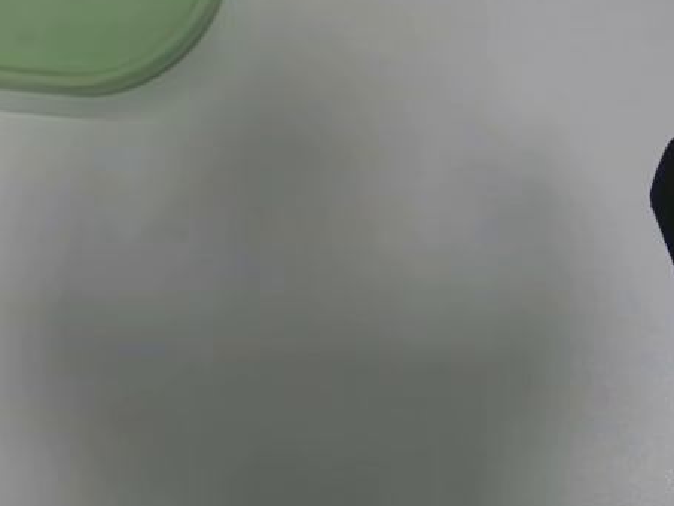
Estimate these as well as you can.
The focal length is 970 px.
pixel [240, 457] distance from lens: 0.22 m
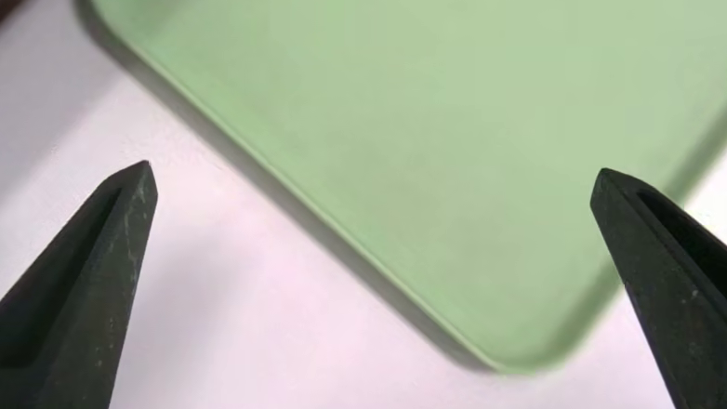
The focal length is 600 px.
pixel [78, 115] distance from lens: 0.24 m
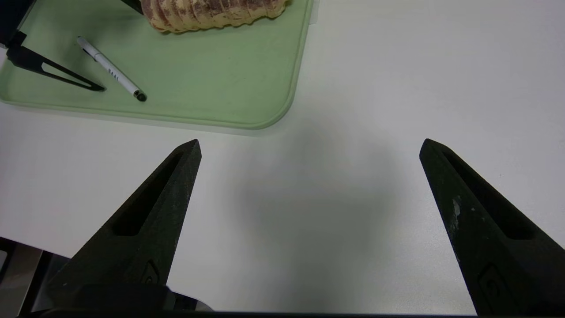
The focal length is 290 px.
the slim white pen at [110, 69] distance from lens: 0.31 m
